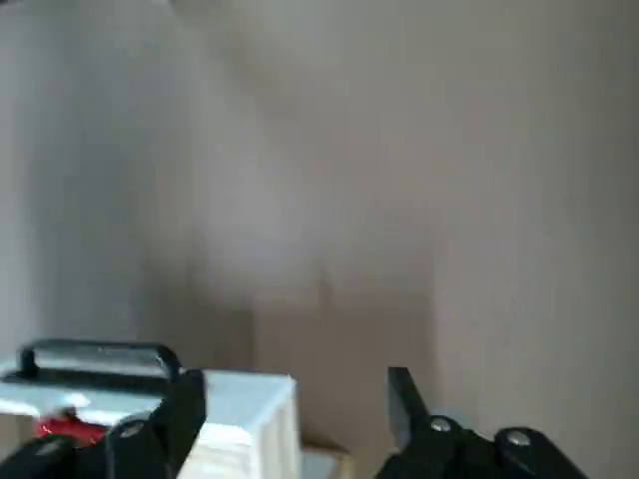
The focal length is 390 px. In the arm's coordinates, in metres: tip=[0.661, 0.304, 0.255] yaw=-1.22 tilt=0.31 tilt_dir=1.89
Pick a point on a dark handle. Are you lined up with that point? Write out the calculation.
Dark handle: at (154, 351)
Spot straight below the gripper: (388, 269)
Error right in the picture ~ -0.164 m
Error up in the picture ~ -0.047 m
Picture right, in the arm's axes = (cos(yaw), sin(yaw)) = (cos(-1.22), sin(-1.22)) = (0.344, -0.939)
Picture up, in the arm's axes = (-sin(yaw), cos(yaw)) = (0.939, 0.344)
Move = error right * picture right + error up * picture up = -0.164 * (0.344, -0.939) + (-0.047) * (0.939, 0.344) = (-0.101, 0.138) m
Goal = tip + move = (0.661, 0.304) + (-0.101, 0.138) = (0.560, 0.442) m
Distance to move = sqrt((-0.101)**2 + 0.138**2) = 0.171 m
Lined up (within 0.02 m)? 0.171 >= 0.02, so no
